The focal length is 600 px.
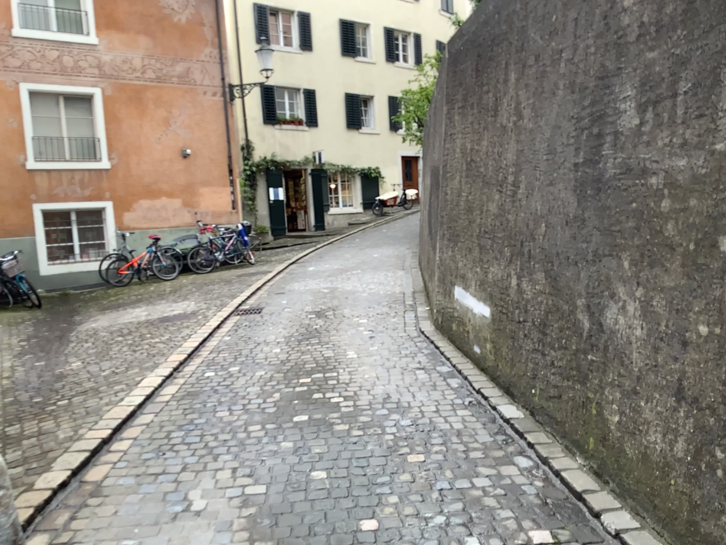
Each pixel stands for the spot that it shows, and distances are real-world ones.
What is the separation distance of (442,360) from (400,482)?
2.05m

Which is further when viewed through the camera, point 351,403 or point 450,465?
point 351,403

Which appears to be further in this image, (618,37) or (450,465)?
(450,465)

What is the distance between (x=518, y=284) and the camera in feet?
12.5

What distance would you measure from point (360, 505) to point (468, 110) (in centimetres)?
338

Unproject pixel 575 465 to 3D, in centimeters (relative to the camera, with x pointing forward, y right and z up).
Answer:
(296, 108, -95)

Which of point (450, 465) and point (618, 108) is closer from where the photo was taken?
point (618, 108)

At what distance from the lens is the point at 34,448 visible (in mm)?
3514

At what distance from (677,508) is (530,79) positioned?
253 cm

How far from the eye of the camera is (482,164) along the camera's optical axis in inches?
179

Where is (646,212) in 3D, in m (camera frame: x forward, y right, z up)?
(2.51, 1.21, 0.25)

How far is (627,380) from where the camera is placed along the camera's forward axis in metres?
2.62

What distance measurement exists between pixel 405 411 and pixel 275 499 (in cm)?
129

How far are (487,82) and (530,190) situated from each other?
1239mm

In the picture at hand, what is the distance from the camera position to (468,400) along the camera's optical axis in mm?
4047

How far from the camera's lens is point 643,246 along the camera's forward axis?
99.1 inches

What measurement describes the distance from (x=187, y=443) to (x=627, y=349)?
8.14 ft

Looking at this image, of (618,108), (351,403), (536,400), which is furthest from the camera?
(351,403)

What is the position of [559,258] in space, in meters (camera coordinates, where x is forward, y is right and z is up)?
(3.26, 1.10, 0.08)

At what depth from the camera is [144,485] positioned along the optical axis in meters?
3.04

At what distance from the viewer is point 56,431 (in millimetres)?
3762

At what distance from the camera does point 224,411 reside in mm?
4070

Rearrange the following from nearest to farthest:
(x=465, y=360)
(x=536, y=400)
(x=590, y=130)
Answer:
(x=590, y=130) < (x=536, y=400) < (x=465, y=360)
